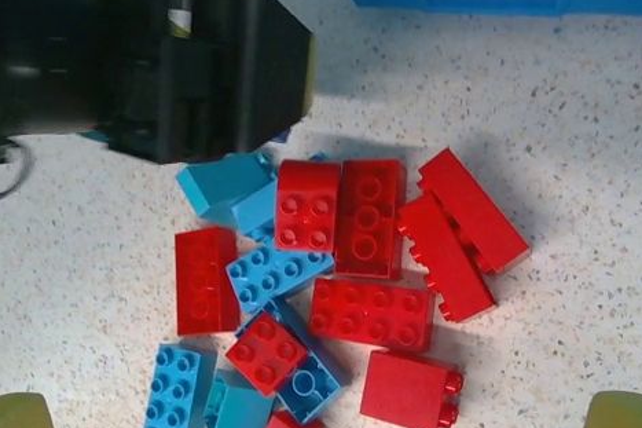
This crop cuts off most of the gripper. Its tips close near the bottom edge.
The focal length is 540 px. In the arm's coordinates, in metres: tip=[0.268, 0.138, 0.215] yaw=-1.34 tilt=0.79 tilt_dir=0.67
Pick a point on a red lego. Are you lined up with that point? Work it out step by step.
Red lego: at (411, 391)
Going straight down, the gripper lands at: (470, 372)
Offset right in the image ~ -0.023 m
Offset up in the image ~ -0.008 m
Image right, in the arm's axes = (cos(yaw), sin(yaw)) = (cos(-1.34), sin(-1.34)) = (0.229, -0.973)
Image up, in the arm's axes = (-sin(yaw), cos(yaw)) = (0.973, 0.229)
Move = offset right * image right + offset up * image up = -0.023 * (0.229, -0.973) + (-0.008) * (0.973, 0.229) = (-0.013, 0.021) m
Target = tip + move = (0.268, 0.138) + (-0.013, 0.021) = (0.255, 0.159) m
Length of the move = sqrt((-0.013)**2 + 0.021**2) = 0.025 m
Lined up (within 0.02 m)? 0.025 >= 0.02, so no
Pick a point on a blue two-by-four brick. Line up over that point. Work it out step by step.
Blue two-by-four brick: at (183, 370)
Going straight down, the gripper lands at: (470, 372)
Offset right in the image ~ -0.161 m
Offset up in the image ~ 0.000 m
Image right, in the arm's axes = (cos(yaw), sin(yaw)) = (cos(-1.34), sin(-1.34)) = (0.229, -0.973)
Image up, in the arm's axes = (-sin(yaw), cos(yaw)) = (0.973, 0.229)
Move = offset right * image right + offset up * image up = -0.161 * (0.229, -0.973) + 0.000 * (0.973, 0.229) = (-0.037, 0.157) m
Target = tip + move = (0.268, 0.138) + (-0.037, 0.157) = (0.231, 0.295) m
Length of the move = sqrt((-0.037)**2 + 0.157**2) = 0.161 m
Lined up already (within 0.02 m)? 0.161 >= 0.02, so no
